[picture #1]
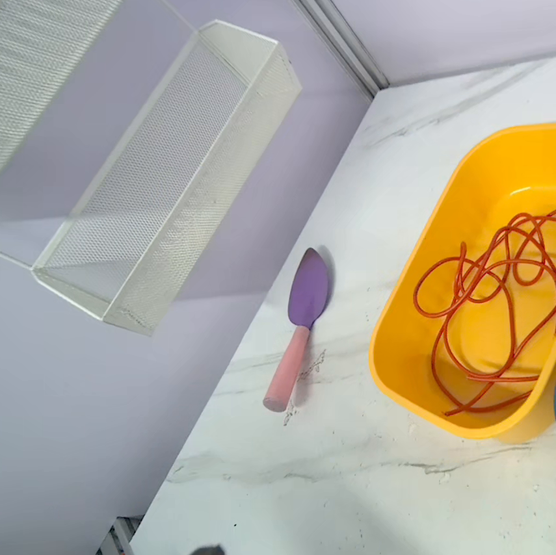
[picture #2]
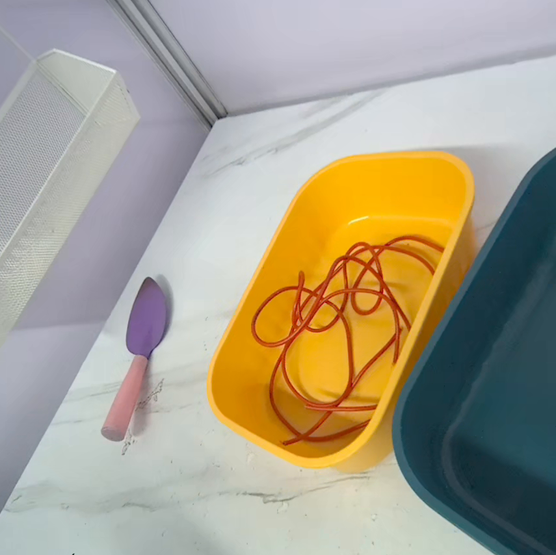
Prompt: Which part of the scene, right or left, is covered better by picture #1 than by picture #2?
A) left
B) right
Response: A) left

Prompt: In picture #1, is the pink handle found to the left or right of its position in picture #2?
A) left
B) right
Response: B) right

